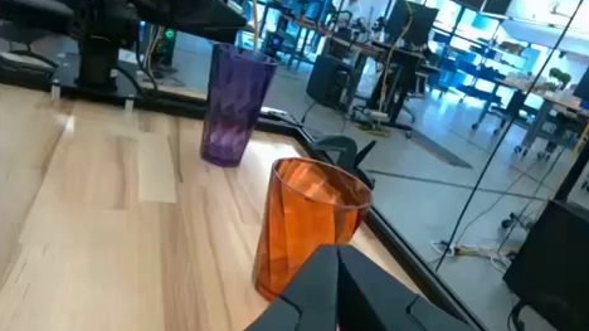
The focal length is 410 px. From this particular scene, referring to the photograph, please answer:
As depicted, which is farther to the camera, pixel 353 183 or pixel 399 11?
pixel 399 11

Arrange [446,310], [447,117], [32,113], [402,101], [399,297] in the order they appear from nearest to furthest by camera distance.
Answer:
[399,297] → [446,310] → [32,113] → [402,101] → [447,117]

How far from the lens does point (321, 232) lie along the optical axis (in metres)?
0.32

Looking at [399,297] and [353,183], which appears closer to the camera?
[399,297]

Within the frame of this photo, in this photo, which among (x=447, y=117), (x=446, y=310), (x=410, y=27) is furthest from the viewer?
(x=447, y=117)

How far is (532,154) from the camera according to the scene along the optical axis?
4094 mm

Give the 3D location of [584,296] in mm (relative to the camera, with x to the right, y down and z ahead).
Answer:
(1502, 676, 2013)

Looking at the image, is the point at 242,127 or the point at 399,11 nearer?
the point at 242,127

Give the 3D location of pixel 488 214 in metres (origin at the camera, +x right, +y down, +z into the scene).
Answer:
(1.683, 0.426, 3.451)

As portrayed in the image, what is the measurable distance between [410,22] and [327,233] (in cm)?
413.3

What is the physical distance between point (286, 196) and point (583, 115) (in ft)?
8.77

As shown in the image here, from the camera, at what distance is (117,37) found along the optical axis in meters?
0.67

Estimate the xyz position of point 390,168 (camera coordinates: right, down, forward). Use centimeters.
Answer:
(87.5, 2.6, 368.1)

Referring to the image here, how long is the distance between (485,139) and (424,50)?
1.24 metres

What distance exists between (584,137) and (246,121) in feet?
8.31

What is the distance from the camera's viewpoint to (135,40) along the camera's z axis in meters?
0.69

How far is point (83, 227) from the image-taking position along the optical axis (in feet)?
1.23

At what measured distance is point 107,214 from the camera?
1.325 feet

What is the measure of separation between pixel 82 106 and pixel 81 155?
0.589ft

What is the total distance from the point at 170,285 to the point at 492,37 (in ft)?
17.03

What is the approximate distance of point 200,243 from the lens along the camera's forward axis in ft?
1.33

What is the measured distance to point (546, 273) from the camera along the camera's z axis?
7.309 ft

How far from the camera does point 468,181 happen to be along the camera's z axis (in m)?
4.05
